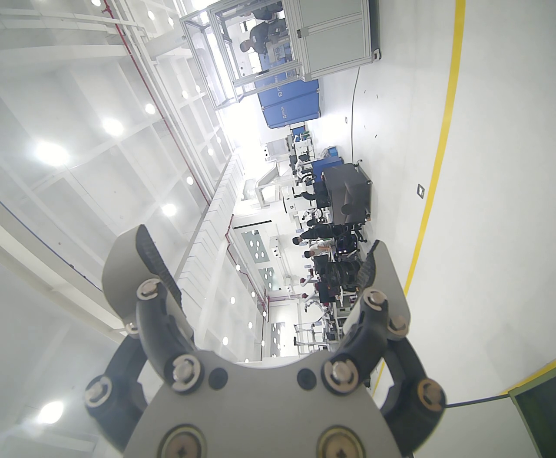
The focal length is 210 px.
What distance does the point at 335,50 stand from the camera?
5.921 ft

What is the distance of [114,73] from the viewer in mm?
4258

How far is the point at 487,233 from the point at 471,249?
171 mm

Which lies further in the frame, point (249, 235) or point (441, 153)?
point (249, 235)

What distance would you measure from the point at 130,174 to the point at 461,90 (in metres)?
5.178

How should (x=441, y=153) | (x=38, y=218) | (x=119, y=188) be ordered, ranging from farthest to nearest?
(x=119, y=188) > (x=38, y=218) > (x=441, y=153)

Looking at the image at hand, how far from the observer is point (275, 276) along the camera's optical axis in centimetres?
790.3

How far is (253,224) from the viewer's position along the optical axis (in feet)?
24.152

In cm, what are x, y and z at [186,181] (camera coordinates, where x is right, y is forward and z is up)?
(-227.5, 592.1, 141.9)

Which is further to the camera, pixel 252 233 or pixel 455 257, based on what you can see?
pixel 252 233

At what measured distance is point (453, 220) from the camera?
1.302 metres

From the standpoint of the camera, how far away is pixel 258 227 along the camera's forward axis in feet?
24.173

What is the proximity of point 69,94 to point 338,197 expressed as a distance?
4913mm

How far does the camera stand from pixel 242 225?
743.4cm

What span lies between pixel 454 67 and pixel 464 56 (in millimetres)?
98

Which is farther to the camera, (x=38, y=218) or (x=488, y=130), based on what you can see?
(x=38, y=218)

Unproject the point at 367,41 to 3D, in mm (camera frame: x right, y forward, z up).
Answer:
(888, 1713, 1674)

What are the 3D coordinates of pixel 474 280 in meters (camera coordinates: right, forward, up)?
(1.236, 1.157, -0.294)

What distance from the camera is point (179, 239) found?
5642 millimetres

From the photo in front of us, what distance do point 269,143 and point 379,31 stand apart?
6.353m

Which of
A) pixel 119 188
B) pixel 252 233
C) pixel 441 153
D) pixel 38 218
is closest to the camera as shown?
pixel 441 153

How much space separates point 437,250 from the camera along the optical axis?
5.091ft

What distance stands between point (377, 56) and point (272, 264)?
6.688m
